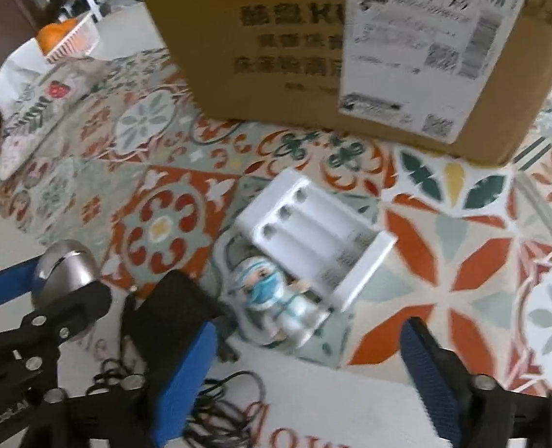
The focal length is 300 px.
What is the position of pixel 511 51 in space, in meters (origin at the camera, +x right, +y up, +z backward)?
(0.104, 0.083, -0.088)

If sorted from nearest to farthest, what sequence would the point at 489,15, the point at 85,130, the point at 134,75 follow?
the point at 489,15
the point at 85,130
the point at 134,75

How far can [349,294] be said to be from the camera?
137 millimetres

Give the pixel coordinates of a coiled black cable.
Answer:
[221,423]

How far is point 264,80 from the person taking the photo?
175mm

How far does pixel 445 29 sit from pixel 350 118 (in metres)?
0.09

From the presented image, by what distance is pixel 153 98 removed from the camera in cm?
28.2

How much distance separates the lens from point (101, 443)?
144 mm

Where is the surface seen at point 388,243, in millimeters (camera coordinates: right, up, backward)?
(57, -9, -144)

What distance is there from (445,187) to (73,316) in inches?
8.51

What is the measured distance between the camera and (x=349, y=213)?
161 mm

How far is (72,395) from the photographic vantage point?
0.538ft

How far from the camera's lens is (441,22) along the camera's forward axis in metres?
0.10

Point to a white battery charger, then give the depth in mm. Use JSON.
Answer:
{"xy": [318, 229], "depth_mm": 162}

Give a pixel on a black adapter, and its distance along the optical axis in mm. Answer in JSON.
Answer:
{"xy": [177, 302], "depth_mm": 145}

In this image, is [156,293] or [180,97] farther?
[180,97]

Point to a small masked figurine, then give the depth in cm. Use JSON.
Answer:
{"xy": [274, 302], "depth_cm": 14.0}

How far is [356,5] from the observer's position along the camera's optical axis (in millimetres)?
107

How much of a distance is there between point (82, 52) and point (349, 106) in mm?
581

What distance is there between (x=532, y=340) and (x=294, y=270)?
145 millimetres

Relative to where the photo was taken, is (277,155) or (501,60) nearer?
(501,60)
